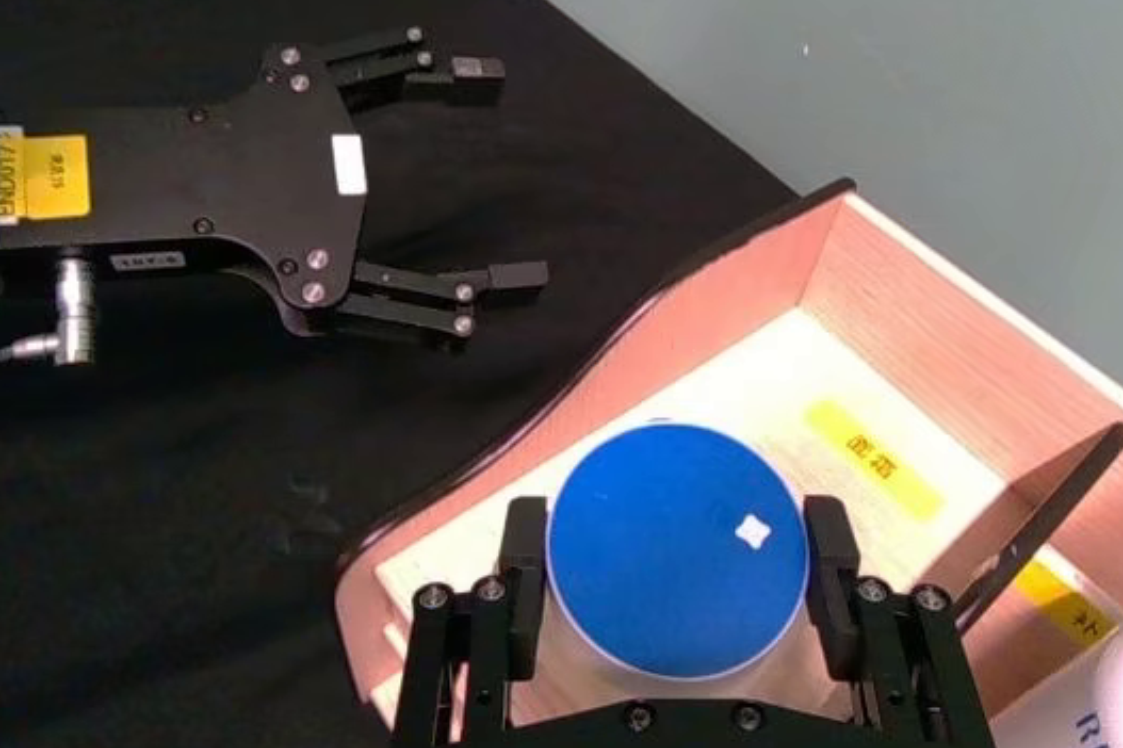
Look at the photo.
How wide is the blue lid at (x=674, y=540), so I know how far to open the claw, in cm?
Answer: 4.8 centimetres.
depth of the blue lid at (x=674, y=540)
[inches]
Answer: 6.2 inches.
